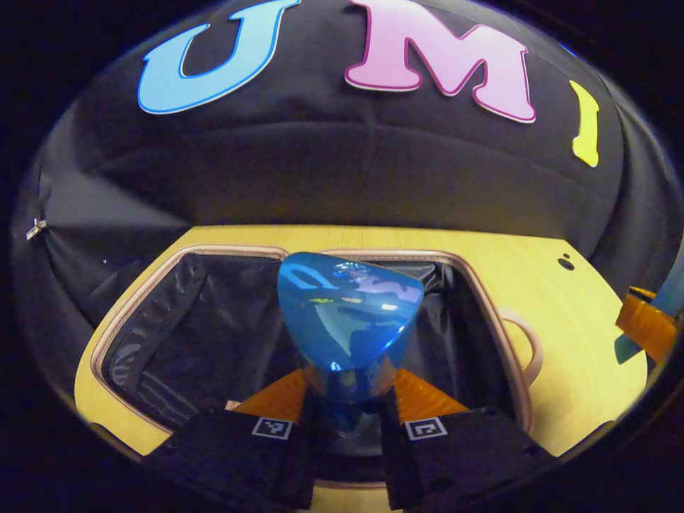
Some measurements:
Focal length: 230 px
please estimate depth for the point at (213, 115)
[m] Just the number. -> 0.267
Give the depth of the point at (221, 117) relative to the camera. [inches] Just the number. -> 10.8
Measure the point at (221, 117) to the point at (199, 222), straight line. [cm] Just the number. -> 33.1
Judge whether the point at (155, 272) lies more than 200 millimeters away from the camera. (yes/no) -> Yes
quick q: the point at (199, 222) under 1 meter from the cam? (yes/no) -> Yes
